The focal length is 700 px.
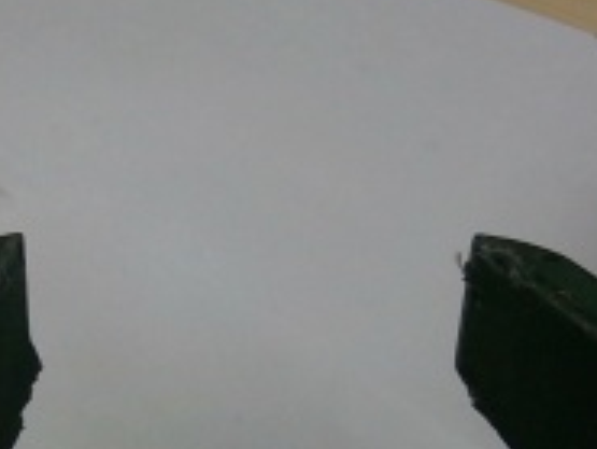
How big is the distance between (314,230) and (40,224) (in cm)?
11.0

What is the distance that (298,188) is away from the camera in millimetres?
301

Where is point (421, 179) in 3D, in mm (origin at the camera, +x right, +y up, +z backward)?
(51, 19, -313)

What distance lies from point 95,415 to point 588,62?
30.8 cm

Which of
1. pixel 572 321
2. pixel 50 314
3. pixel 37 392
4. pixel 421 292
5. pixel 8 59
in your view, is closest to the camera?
pixel 572 321

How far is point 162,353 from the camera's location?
23.7 cm

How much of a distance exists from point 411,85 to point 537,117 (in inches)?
2.35

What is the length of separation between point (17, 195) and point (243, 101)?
4.62 inches

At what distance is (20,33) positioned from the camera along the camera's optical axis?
362mm

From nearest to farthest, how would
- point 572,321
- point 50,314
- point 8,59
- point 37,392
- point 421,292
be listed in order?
point 572,321, point 37,392, point 50,314, point 421,292, point 8,59

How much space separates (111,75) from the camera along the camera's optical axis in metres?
0.34

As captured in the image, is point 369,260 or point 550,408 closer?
point 550,408

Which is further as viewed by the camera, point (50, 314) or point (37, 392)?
point (50, 314)

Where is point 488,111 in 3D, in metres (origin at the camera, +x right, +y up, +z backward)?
(0.088, 0.053, -0.352)

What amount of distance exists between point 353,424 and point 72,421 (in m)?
0.09

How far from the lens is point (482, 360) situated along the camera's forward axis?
99 mm

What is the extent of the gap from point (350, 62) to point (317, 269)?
0.14 meters

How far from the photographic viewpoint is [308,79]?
1.169 ft

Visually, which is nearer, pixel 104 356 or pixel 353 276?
pixel 104 356

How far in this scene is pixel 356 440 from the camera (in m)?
0.22

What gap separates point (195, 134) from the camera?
12.56 inches

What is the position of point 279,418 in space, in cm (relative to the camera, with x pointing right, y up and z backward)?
(-0.7, -6.2, -22.6)

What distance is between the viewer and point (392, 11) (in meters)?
0.41
